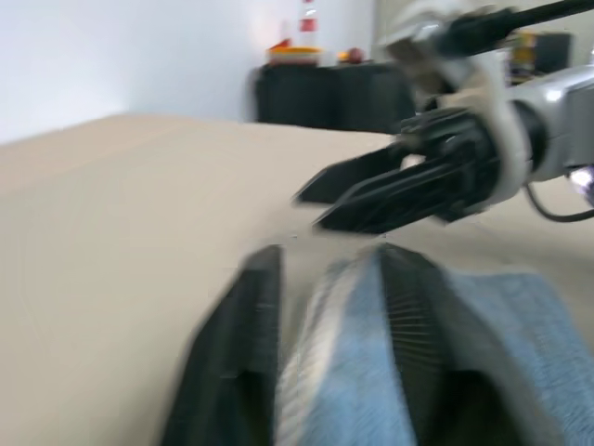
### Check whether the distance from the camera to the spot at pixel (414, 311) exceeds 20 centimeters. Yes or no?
No

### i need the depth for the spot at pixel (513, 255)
26.1 centimeters

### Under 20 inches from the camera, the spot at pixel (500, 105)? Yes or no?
Yes

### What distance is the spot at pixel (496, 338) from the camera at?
6.5 centimeters

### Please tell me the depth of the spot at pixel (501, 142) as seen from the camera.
17.9 centimeters

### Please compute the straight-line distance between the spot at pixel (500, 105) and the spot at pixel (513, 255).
13.0 centimeters

